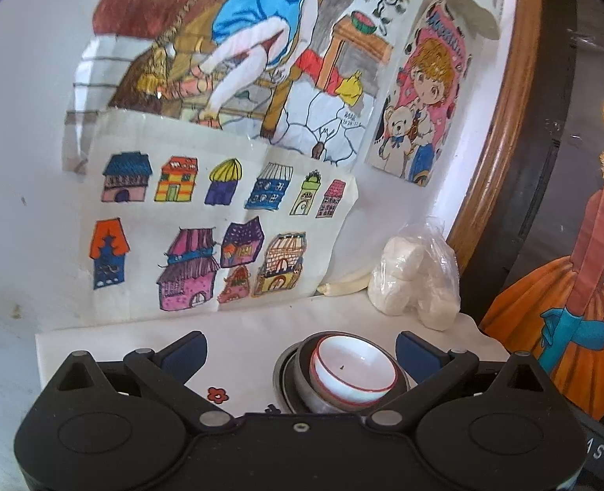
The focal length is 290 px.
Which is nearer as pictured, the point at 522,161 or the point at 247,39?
the point at 247,39

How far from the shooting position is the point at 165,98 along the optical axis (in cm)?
22.0

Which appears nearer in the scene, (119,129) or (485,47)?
(119,129)

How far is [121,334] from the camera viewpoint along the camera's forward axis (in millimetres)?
271

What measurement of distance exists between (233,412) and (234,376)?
4.8 centimetres

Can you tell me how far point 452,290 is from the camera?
489mm

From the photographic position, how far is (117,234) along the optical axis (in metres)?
0.248

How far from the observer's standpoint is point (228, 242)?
0.344m

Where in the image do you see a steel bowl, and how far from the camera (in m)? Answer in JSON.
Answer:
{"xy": [303, 390], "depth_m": 0.246}

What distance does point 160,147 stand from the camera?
239 mm

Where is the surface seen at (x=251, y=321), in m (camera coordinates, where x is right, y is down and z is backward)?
(-0.067, 0.101, -0.380)

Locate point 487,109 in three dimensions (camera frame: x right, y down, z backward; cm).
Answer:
(44.9, -33.9, -55.6)

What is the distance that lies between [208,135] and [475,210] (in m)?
0.599

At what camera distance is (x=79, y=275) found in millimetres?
235

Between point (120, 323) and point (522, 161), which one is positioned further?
point (522, 161)

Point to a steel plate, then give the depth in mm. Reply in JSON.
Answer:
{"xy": [281, 378], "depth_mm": 272}

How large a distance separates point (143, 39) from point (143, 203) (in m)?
0.156

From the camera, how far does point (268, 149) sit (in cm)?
31.0

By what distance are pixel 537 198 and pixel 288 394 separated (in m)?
0.845
